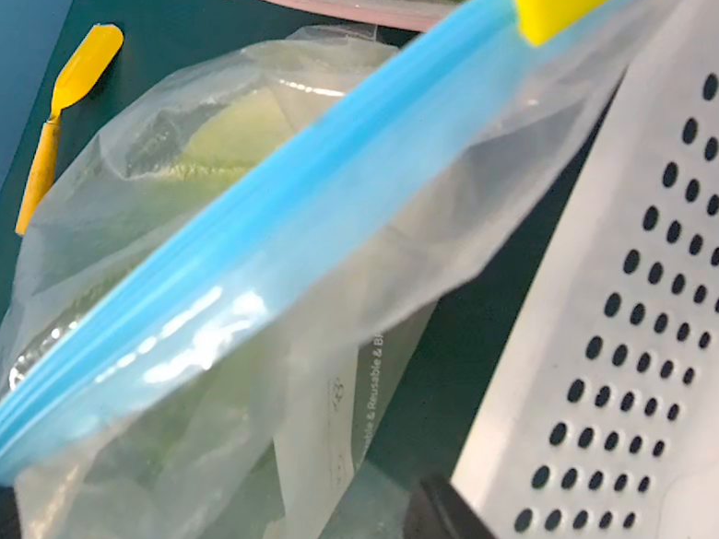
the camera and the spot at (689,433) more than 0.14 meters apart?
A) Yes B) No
A
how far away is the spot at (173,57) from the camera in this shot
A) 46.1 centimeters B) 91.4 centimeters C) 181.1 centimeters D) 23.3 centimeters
A
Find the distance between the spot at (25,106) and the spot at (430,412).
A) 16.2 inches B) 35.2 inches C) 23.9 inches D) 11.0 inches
C
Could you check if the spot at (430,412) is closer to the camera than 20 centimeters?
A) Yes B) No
B
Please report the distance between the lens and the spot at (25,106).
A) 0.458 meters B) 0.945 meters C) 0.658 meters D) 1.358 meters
C
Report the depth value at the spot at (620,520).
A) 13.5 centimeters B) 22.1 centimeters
B
